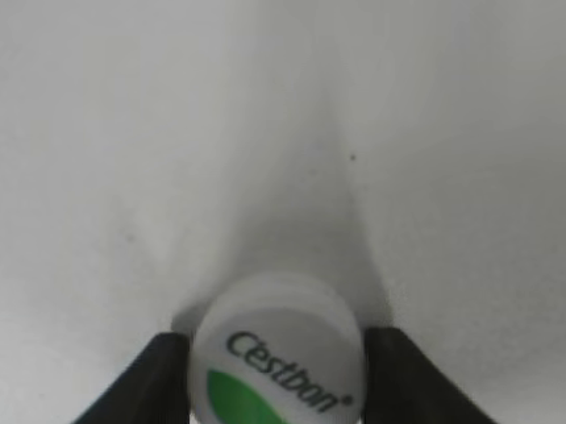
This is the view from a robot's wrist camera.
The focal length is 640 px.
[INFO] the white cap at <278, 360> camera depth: 0.105 m.
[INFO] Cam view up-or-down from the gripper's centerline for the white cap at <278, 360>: Up.
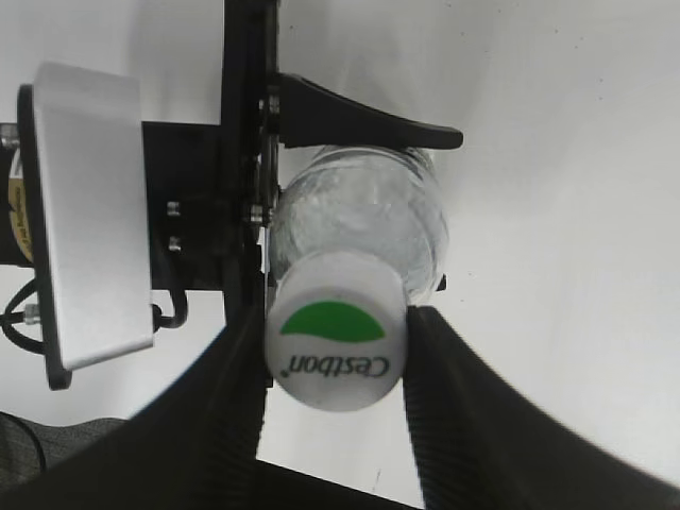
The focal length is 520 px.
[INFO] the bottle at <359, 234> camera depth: 0.157 m.
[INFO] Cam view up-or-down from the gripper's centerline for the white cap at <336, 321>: Up.
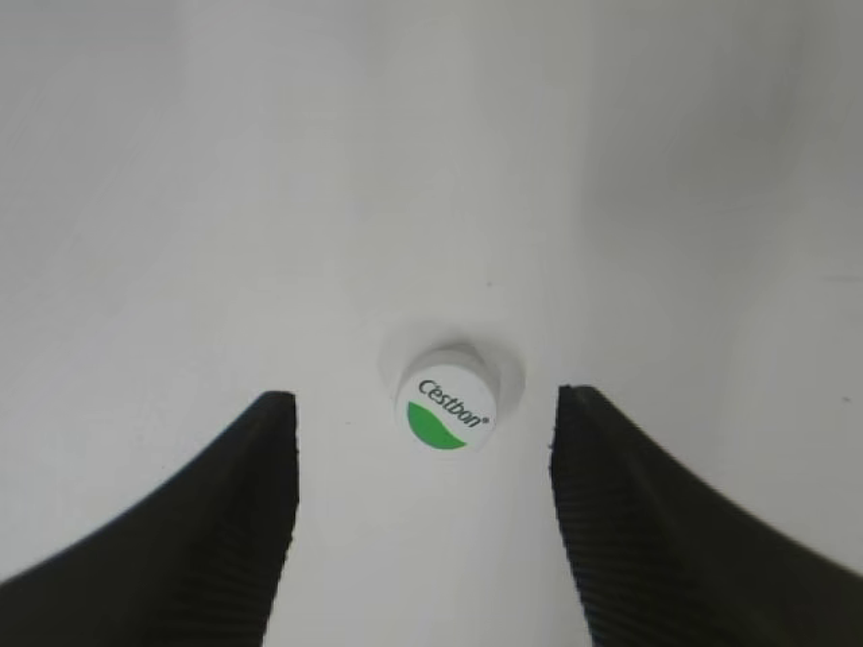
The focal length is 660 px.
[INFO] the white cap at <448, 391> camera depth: 0.200 m.
